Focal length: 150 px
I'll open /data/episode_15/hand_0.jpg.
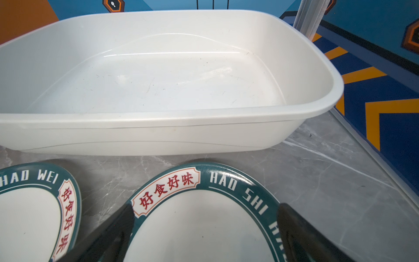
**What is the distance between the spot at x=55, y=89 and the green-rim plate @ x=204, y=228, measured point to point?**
0.356 meters or so.

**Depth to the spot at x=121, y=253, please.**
The spot at x=121, y=253 sits about 0.082 meters away.

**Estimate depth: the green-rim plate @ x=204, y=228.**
The green-rim plate @ x=204, y=228 sits about 0.149 meters away.

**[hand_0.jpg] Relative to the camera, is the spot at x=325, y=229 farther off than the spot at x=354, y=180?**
no

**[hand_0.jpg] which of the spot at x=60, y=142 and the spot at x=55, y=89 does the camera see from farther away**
The spot at x=55, y=89, it's more distant.

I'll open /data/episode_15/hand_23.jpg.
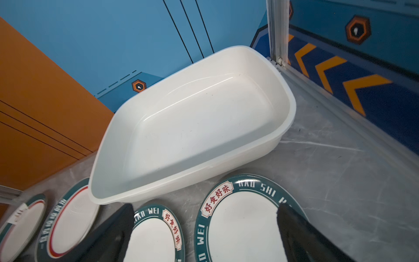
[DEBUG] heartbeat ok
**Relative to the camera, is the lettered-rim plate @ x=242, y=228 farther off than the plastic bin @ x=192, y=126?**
no

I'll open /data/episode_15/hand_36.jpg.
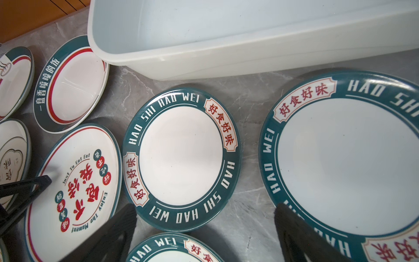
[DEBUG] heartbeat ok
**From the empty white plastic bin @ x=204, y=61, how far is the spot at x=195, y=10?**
The distance is about 0.160 meters.

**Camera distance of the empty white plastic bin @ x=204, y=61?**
Around 0.164 meters.

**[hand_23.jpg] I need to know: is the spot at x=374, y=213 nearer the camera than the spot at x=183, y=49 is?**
yes

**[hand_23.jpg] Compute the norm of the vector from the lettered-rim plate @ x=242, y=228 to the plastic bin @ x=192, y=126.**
Looks like 0.258 meters.

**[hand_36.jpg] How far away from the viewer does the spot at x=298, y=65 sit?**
The depth is 0.179 meters.

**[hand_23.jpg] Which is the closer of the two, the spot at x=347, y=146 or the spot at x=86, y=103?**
The spot at x=347, y=146 is nearer.

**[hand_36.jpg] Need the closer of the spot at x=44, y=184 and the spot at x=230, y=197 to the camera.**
Looks like the spot at x=230, y=197.

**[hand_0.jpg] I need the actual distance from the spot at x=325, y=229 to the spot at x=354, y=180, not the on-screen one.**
approx 0.075 meters

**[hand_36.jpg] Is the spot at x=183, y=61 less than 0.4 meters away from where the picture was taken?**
yes

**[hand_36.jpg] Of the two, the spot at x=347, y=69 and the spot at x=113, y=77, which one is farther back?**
That would be the spot at x=113, y=77.

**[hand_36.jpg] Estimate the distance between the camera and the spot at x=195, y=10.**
Maybe 0.262 meters.

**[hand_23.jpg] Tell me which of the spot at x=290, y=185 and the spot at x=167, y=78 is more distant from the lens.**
Looks like the spot at x=167, y=78.

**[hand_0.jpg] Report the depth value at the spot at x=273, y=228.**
It's 0.139 meters away.

